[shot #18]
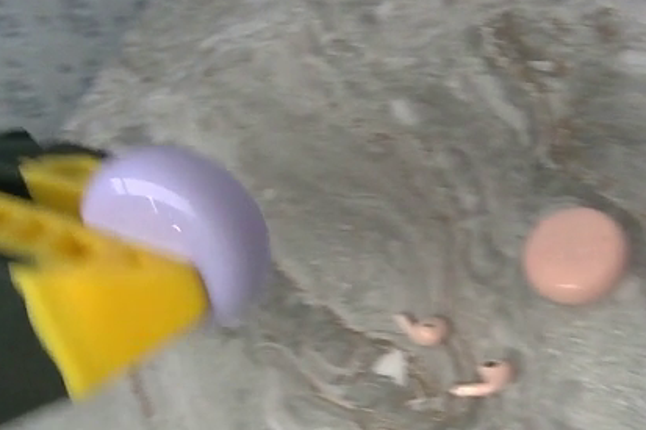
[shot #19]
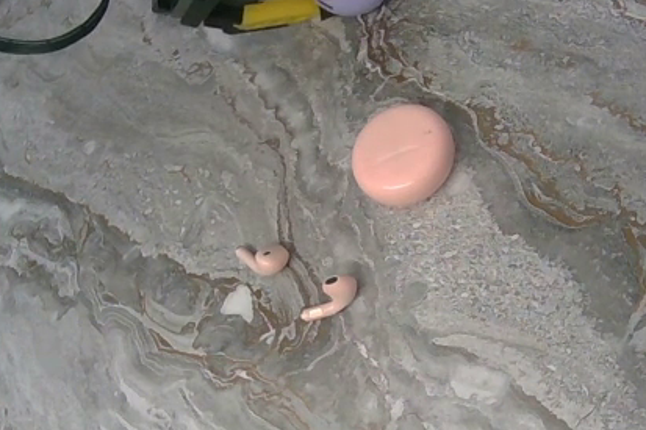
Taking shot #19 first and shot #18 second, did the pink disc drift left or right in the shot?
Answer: right
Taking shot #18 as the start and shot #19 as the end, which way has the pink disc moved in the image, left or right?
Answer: left
